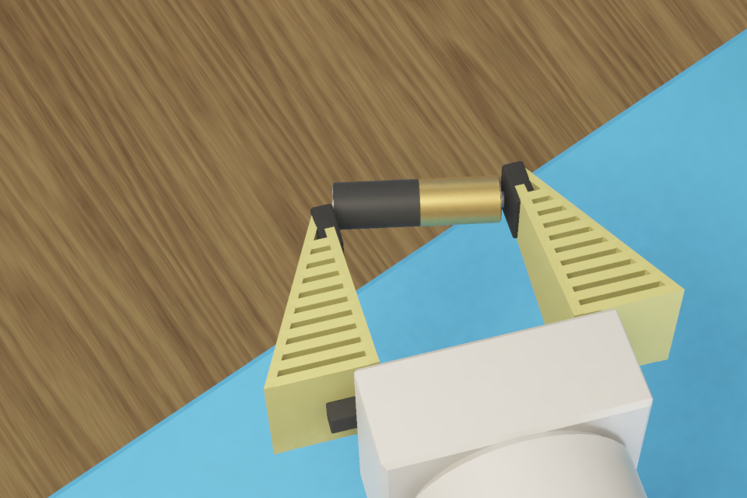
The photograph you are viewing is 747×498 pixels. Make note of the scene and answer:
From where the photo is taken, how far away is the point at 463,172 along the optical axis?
1.493 metres

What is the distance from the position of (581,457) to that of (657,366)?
0.198 metres

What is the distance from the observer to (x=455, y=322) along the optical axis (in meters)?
0.610

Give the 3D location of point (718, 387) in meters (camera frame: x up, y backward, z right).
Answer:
(-0.050, -0.602, 0.126)

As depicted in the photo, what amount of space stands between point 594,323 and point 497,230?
0.185m

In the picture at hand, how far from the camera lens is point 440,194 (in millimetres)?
488

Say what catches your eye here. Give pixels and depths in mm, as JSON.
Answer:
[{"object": "battery", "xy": [418, 202], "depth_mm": 488}]

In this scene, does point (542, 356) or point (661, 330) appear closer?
point (542, 356)

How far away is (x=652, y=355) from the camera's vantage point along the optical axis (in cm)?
48.0

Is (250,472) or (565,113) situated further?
(565,113)

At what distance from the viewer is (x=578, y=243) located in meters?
0.469

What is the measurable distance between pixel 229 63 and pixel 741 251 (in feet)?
3.162

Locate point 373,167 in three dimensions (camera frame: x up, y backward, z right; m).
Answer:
(0.074, -1.496, 0.000)

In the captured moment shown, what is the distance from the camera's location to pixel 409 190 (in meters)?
0.489

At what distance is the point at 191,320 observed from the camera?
146.7cm

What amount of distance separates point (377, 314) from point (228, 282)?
87.4 cm

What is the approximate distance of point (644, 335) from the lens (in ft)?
1.538

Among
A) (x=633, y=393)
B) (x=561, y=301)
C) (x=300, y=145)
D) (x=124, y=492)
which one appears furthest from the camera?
(x=300, y=145)
